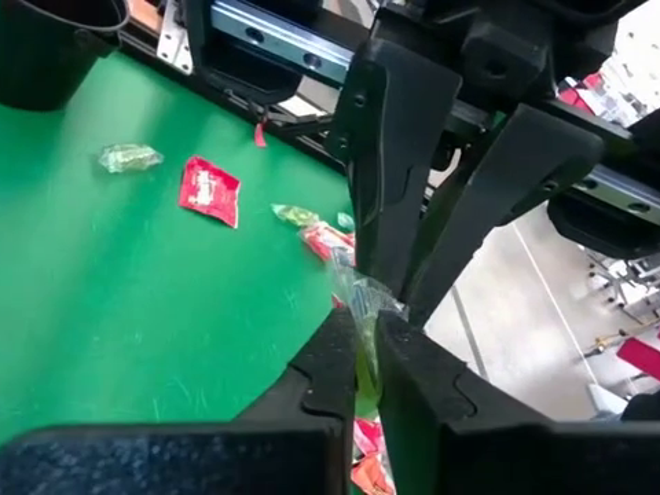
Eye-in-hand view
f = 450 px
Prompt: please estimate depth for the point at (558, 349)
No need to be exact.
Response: Approximately 338 centimetres.

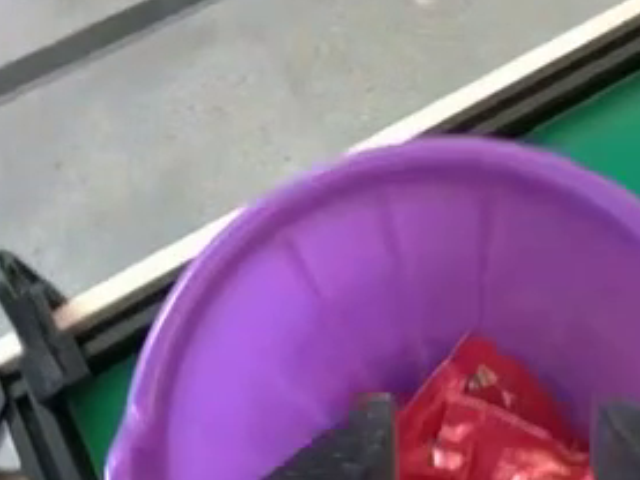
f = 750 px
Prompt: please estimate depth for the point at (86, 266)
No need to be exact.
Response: Approximately 139 centimetres.

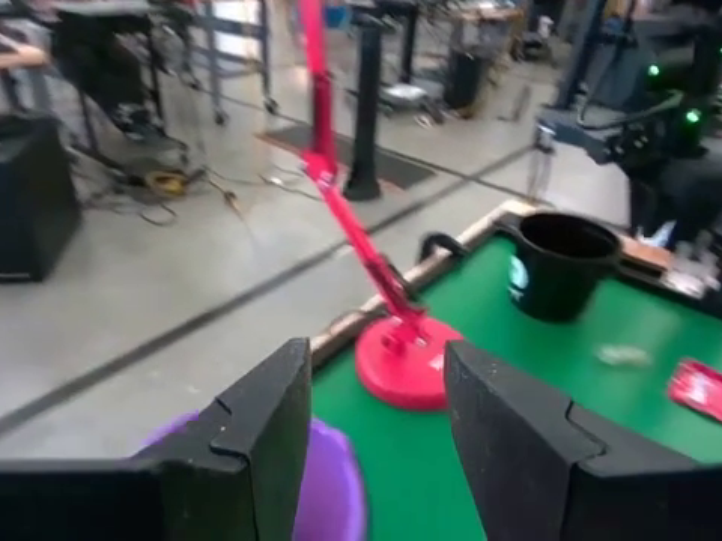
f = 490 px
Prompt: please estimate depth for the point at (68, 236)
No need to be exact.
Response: Approximately 238 centimetres.

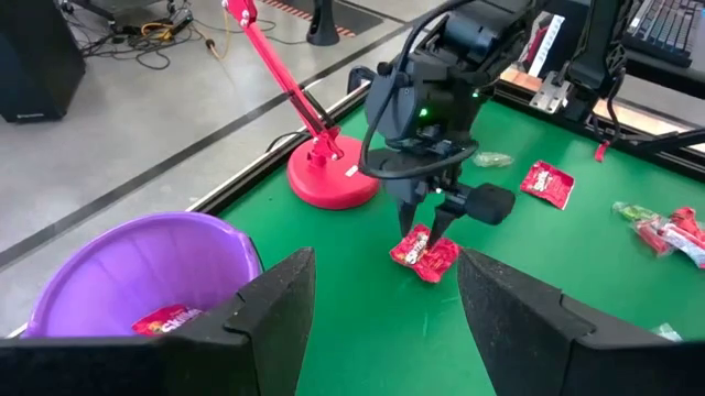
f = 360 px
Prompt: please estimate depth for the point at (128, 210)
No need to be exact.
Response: Approximately 155 centimetres.

